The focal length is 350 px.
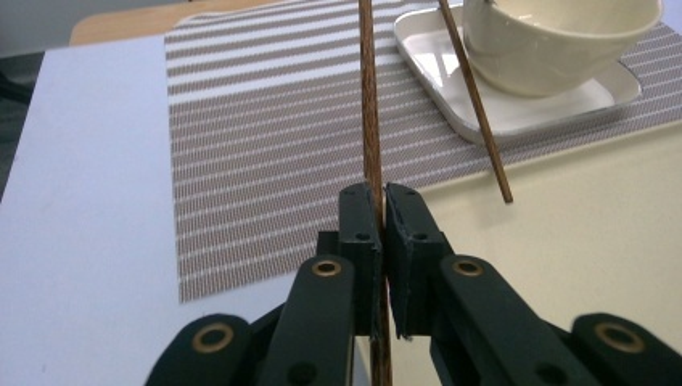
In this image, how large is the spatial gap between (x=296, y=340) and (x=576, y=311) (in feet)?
0.575

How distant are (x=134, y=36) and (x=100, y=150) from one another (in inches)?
6.82

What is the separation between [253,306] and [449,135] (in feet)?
0.545

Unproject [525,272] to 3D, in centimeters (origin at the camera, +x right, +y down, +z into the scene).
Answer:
(9.6, 4.2, 18.2)

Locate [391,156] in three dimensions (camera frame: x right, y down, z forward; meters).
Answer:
(0.033, -0.024, 0.229)

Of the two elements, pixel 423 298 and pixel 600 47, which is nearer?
pixel 423 298

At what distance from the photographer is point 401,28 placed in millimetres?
298

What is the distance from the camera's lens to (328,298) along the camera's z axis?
2.43 inches

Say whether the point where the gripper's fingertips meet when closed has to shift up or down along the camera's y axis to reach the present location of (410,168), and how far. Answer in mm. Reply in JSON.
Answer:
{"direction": "up", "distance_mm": 24}

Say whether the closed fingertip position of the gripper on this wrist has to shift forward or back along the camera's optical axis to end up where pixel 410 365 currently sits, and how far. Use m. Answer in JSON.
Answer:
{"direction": "forward", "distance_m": 0.043}

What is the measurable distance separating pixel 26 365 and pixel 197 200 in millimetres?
105

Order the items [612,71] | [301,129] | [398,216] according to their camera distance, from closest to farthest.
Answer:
1. [398,216]
2. [301,129]
3. [612,71]

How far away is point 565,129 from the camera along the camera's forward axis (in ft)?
0.810

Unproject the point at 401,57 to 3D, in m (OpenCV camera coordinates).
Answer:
(0.050, -0.114, 0.292)

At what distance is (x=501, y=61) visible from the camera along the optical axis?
0.233 metres

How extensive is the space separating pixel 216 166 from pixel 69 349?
11.8 cm

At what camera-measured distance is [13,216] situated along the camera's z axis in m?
0.200

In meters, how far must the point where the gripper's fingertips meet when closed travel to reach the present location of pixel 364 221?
0.029

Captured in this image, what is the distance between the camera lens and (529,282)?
0.589ft

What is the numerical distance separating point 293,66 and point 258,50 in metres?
0.038

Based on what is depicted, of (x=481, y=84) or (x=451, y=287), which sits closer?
(x=451, y=287)

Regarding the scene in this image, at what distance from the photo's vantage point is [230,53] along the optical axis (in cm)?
29.3

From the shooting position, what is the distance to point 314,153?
23.0 centimetres

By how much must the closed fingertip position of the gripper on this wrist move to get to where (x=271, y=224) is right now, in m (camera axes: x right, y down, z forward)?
(-0.050, 0.010, 0.085)

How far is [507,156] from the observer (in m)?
0.231

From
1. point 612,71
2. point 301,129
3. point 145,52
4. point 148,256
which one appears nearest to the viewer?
point 148,256

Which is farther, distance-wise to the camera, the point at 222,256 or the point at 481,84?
the point at 481,84
